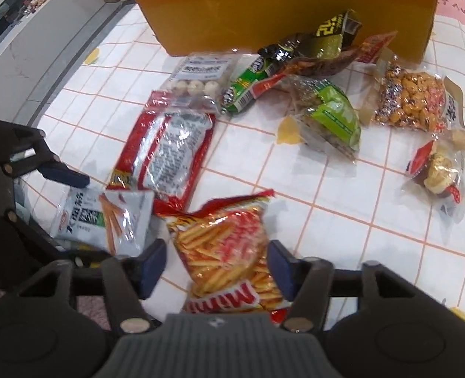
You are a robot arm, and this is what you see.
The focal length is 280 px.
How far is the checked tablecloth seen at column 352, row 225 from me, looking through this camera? approximately 19.2 centimeters
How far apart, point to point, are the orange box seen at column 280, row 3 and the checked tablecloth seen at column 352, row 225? approximately 19.6 centimeters
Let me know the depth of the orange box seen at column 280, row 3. approximately 20.5 centimeters
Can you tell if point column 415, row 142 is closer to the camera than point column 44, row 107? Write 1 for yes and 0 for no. 1
